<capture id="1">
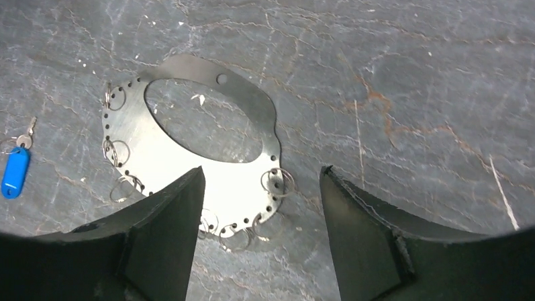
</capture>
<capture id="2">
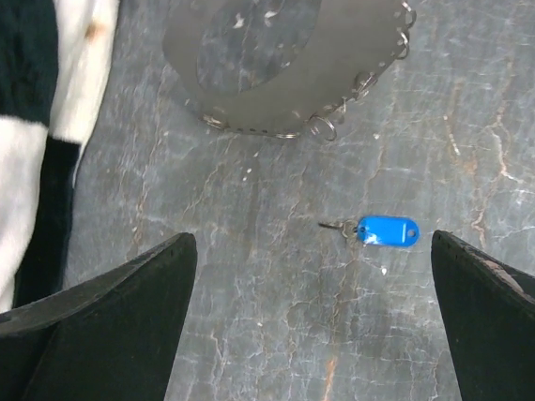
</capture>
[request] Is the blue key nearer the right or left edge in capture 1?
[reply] left
